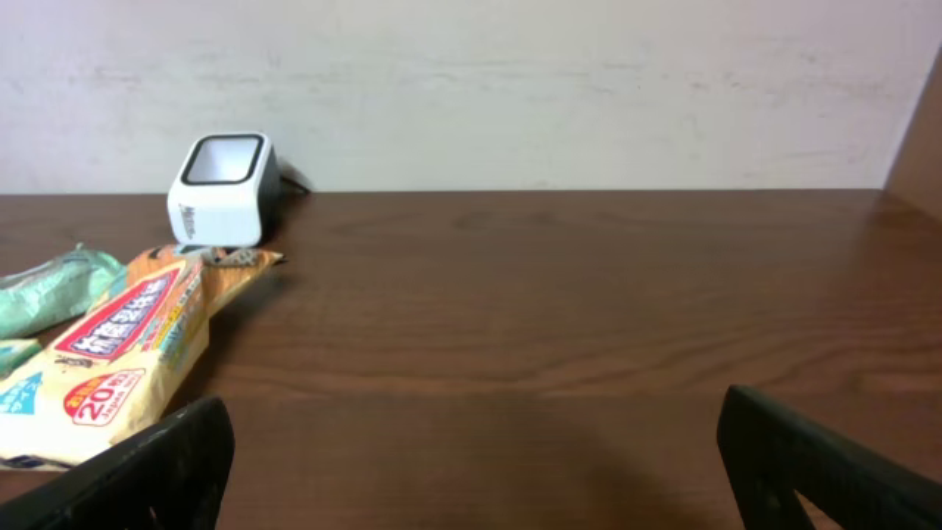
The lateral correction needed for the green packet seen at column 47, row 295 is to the left.
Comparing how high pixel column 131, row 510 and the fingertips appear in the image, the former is lower.
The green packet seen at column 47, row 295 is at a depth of 370 millimetres.
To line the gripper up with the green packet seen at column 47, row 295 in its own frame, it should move 330 millimetres left and 105 millimetres down.
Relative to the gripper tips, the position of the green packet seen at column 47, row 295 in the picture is higher.
